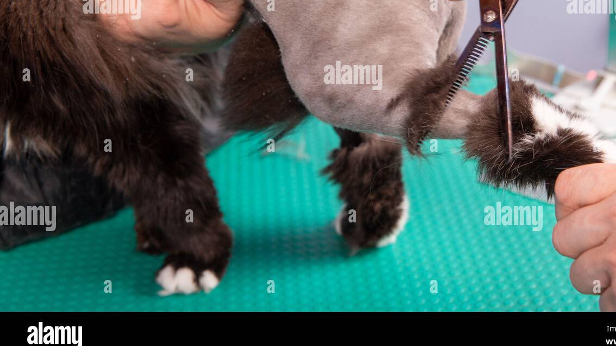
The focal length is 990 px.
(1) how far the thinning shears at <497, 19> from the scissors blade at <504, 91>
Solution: Approx. 41 mm.
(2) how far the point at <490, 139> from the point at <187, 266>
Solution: Approx. 360 mm.
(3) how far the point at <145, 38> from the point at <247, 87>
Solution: Approx. 80 mm.
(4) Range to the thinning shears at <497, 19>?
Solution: Approx. 557 mm.
